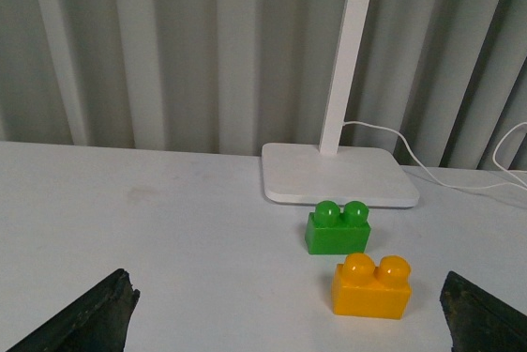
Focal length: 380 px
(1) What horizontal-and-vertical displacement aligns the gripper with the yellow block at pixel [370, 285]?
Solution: 9.8 cm to the right and 15.3 cm down in the tool frame.
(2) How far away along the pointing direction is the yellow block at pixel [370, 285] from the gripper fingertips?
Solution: 17.5 cm or so.
